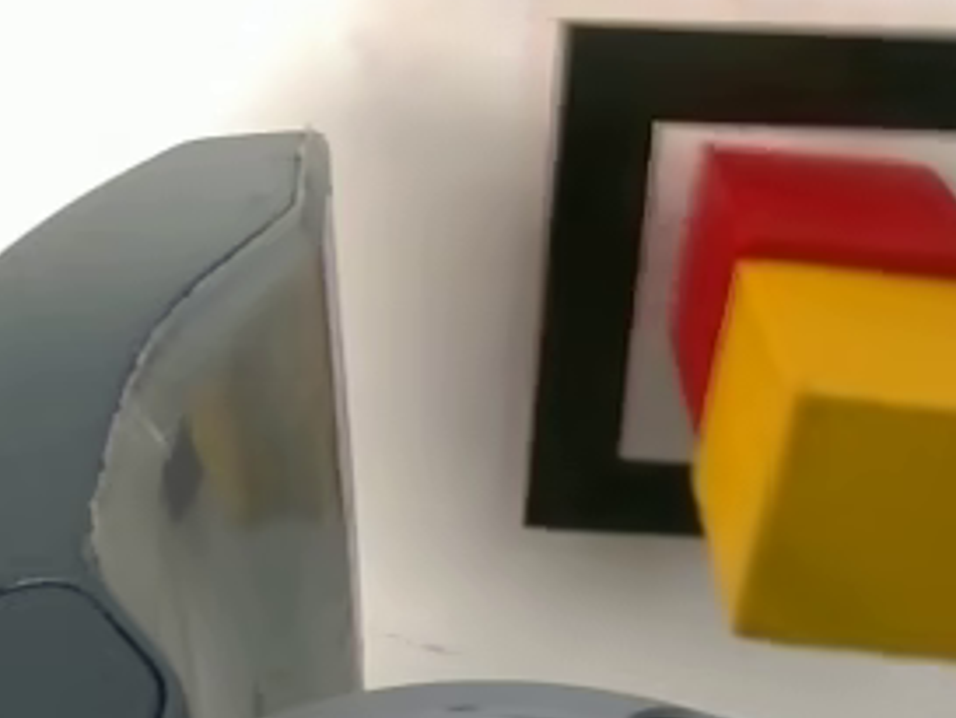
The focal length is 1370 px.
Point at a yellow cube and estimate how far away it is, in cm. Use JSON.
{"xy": [901, 439], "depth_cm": 17.5}
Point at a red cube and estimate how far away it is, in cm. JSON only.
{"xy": [768, 204], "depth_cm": 22.0}
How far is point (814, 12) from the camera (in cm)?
23.0
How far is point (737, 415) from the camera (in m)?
0.201
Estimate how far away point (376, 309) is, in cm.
26.3
